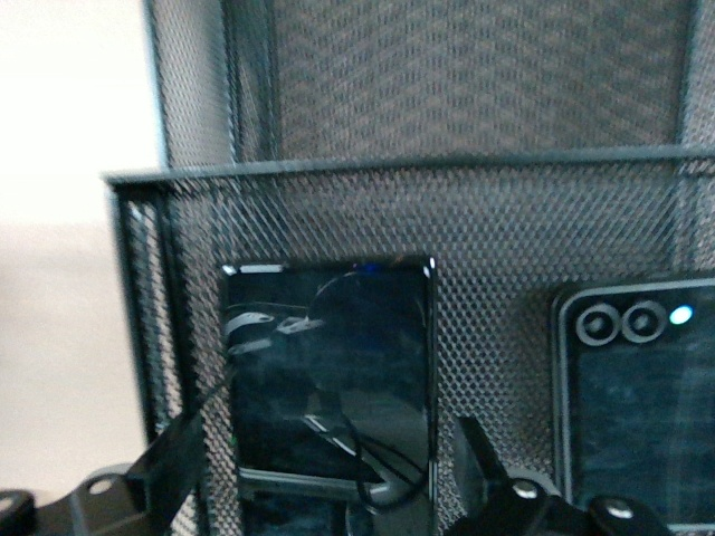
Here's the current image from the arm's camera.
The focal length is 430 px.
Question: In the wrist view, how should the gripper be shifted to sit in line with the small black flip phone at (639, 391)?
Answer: Move the gripper 9.9 centimeters right and 2.4 centimeters up.

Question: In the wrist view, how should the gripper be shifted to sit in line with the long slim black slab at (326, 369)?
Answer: Move the gripper 0.1 centimeters left and 2.5 centimeters up.

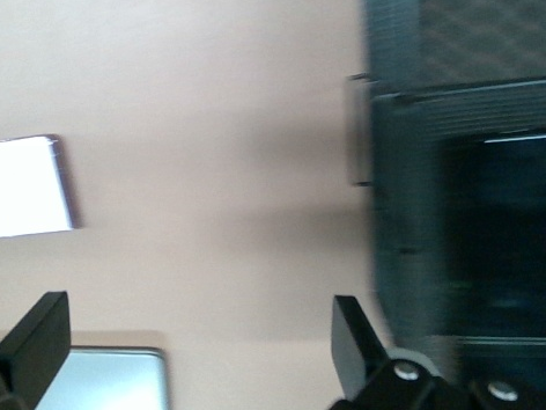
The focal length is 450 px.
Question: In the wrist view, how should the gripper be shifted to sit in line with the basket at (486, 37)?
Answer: Move the gripper 20.6 centimeters right and 11.9 centimeters up.

